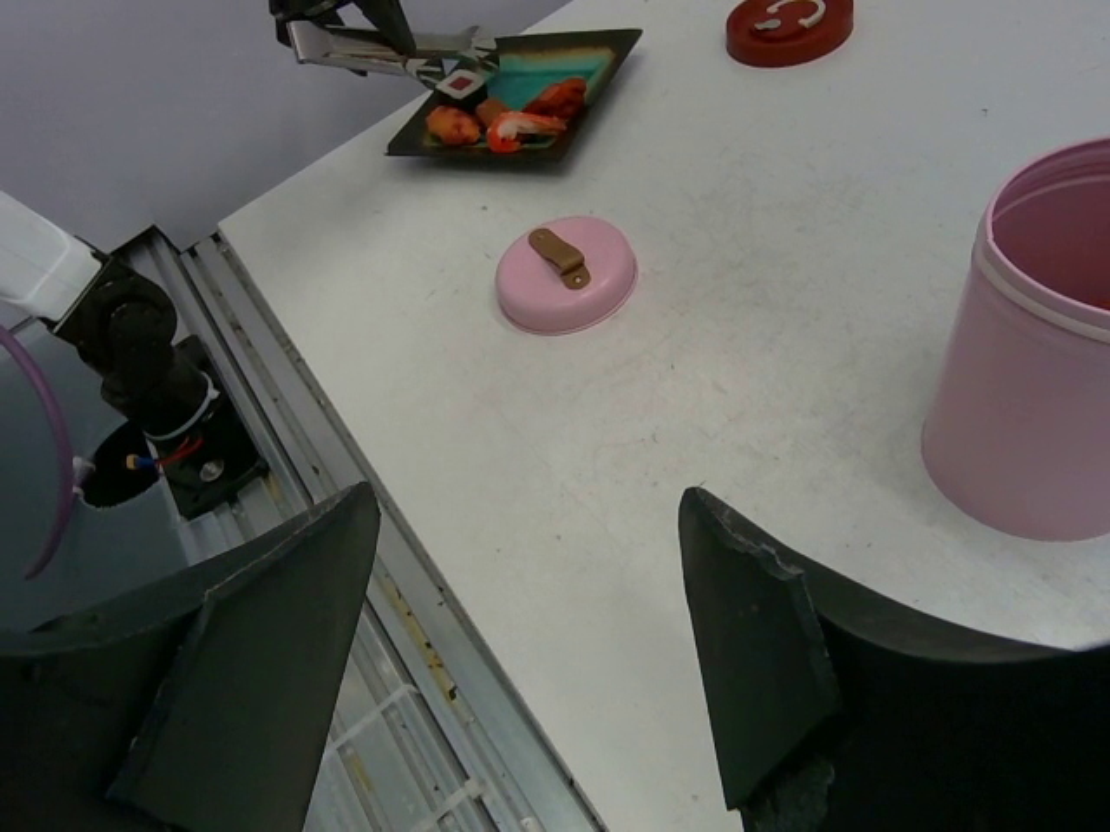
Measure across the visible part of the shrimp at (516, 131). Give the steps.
Physical span: about 6.8 cm
Opposite edges: (488, 131), (561, 131)
Apparent span = 561 - 488 = 73 px
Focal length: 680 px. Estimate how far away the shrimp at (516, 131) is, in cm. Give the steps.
Depth = focal length * physical span / apparent span = 680 * 6.8 / 73 = 63.3 cm
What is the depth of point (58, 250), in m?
0.417
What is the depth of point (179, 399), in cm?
50.9
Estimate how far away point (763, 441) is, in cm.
40.6
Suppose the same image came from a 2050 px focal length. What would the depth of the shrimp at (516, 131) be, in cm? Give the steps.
Depth = focal length * physical span / apparent span = 2050 * 6.8 / 73 = 191.0 cm
